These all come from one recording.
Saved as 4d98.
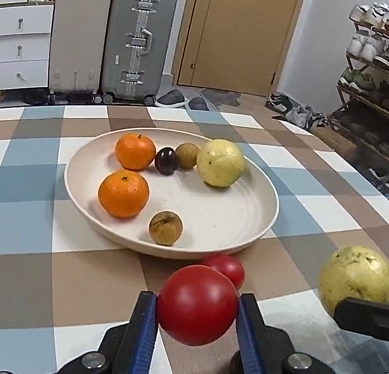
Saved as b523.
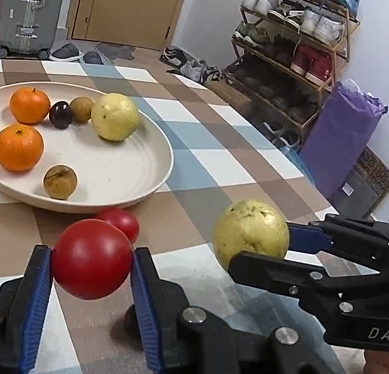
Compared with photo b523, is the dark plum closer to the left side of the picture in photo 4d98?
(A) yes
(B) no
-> (B)
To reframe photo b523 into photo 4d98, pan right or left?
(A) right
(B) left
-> (B)
